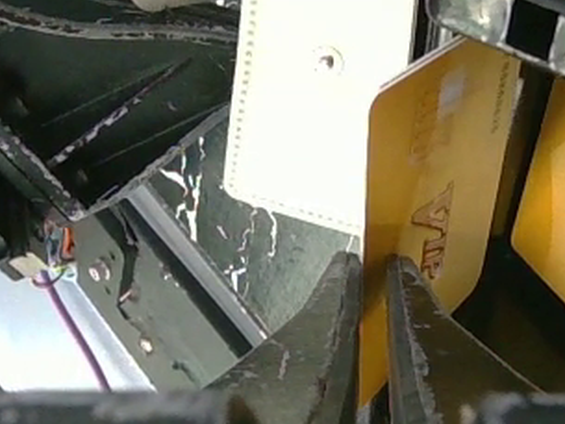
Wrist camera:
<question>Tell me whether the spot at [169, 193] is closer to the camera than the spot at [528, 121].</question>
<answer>No.</answer>
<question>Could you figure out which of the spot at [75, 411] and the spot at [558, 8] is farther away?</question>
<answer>spot at [558, 8]</answer>
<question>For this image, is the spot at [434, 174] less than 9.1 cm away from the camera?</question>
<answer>No.</answer>
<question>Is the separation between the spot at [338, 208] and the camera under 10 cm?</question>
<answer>No.</answer>
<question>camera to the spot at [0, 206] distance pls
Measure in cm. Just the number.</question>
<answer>20.8</answer>
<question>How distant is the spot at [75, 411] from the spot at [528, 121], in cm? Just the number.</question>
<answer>15.4</answer>
